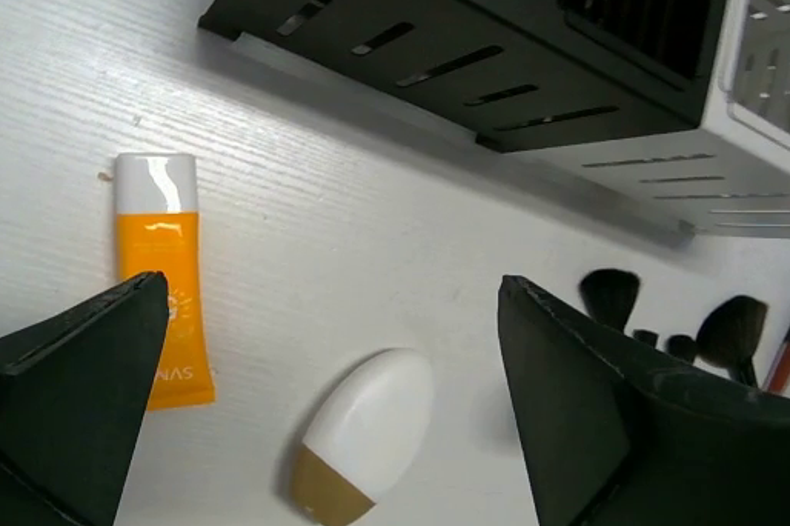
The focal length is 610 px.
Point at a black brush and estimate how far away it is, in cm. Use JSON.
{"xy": [729, 332], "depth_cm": 44.5}
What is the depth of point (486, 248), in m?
0.360
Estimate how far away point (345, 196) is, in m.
0.321
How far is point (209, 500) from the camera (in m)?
0.294
